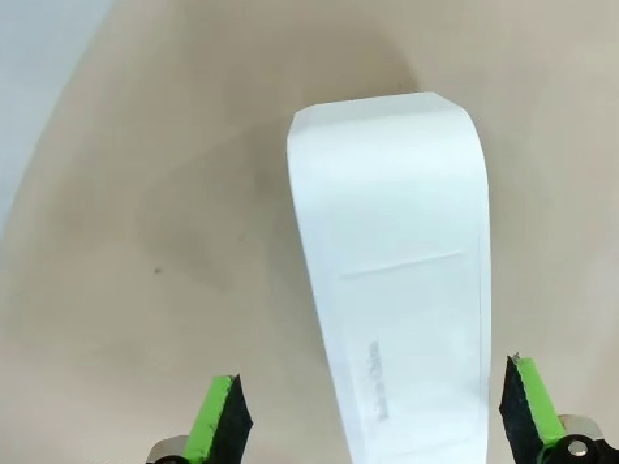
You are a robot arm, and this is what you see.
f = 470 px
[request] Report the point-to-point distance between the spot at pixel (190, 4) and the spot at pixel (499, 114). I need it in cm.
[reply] approx. 12.6 cm
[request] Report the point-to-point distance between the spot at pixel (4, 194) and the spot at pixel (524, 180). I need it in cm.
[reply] approx. 140.8 cm
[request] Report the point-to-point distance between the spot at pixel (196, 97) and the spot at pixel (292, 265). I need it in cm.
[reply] approx. 7.9 cm
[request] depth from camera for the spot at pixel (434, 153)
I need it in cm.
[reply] approx. 10.8 cm
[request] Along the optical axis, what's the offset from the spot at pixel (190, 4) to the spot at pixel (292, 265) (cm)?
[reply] approx. 3.8 cm
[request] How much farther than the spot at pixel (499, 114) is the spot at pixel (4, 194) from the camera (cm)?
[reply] approx. 101.2 cm
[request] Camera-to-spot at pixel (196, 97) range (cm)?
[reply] approx. 17.3 cm
